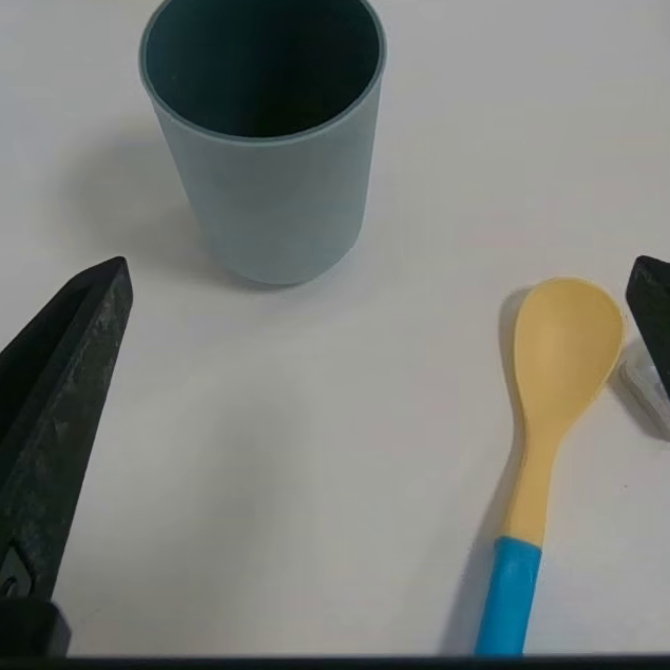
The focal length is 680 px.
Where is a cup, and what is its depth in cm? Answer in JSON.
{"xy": [264, 38], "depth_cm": 23.5}
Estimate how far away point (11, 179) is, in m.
0.31
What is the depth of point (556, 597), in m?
0.23
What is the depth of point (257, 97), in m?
0.26
